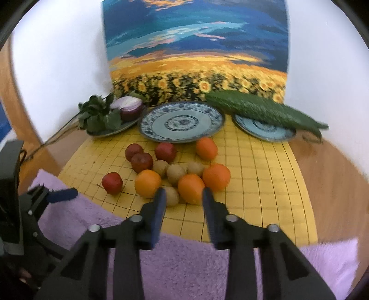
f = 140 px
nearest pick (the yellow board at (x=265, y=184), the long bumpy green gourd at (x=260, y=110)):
the yellow board
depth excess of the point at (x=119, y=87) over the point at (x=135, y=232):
293 millimetres
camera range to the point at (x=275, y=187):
165 millimetres
